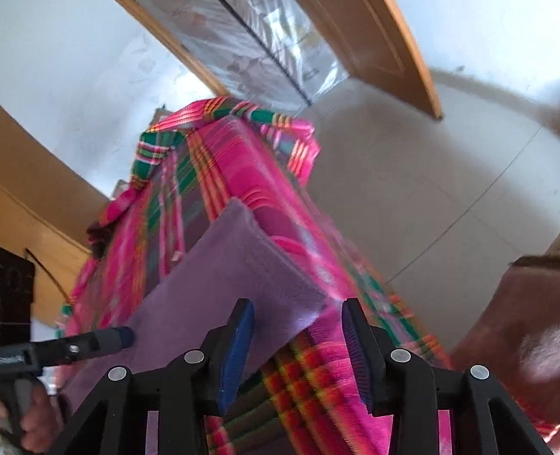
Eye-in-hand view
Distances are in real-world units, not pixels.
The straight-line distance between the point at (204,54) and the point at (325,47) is 2.9 ft.
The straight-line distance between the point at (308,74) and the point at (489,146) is 4.6 ft.
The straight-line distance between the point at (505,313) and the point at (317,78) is 6.5 ft.
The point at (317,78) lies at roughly 5.8 ft from the camera.
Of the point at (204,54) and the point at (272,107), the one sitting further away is the point at (272,107).
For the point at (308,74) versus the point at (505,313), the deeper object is the point at (308,74).
